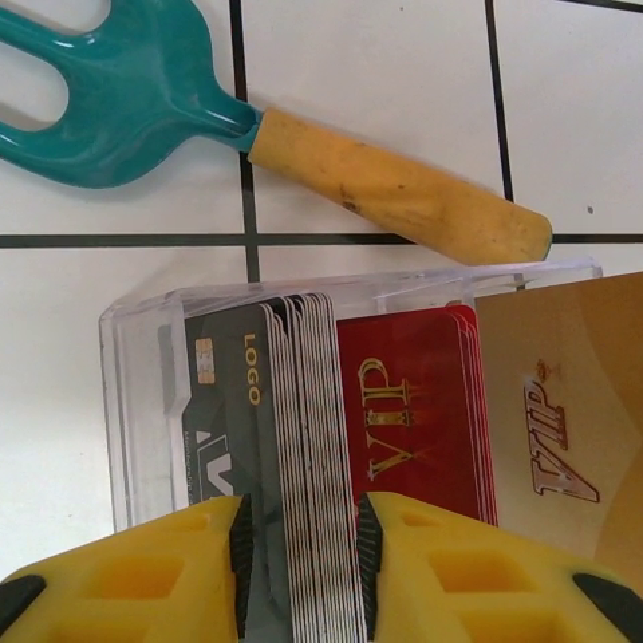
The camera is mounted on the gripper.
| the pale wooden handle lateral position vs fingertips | Right 3.5 centimetres. |
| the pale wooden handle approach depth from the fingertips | 9.4 centimetres. |
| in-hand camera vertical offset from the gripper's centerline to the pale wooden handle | Up 3.5 centimetres. |
